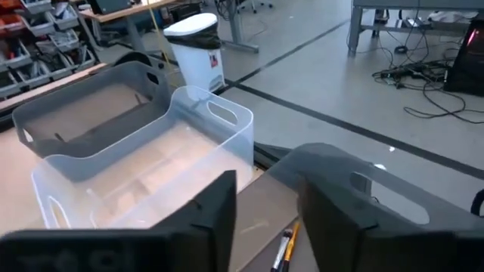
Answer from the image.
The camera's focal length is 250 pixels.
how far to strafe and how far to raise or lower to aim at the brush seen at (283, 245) right 1.0 in, down 4.5 in
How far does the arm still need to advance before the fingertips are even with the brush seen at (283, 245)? 3.0 in
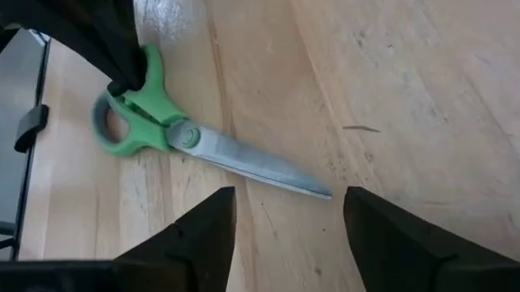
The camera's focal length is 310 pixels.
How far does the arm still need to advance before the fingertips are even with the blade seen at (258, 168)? 1.1 in
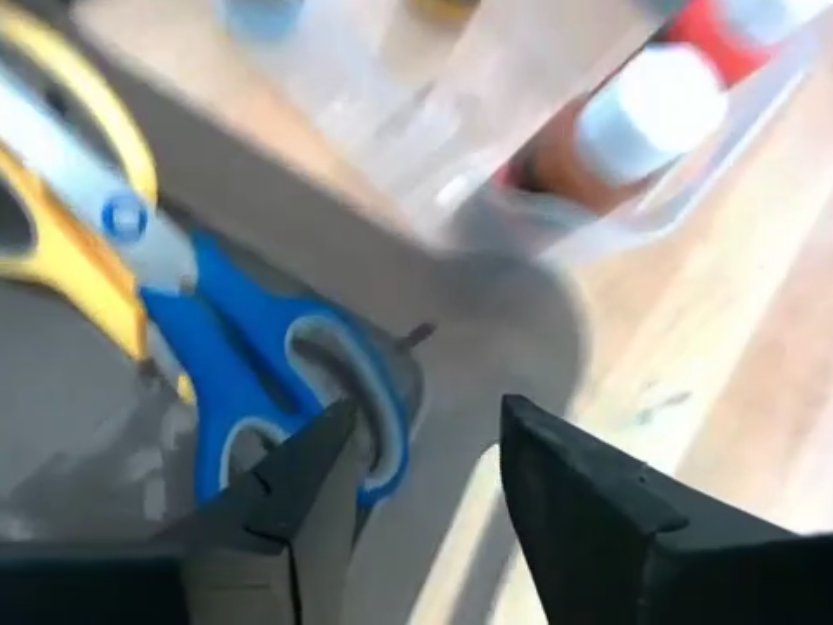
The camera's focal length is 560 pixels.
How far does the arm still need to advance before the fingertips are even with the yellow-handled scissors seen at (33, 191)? 2.2 in
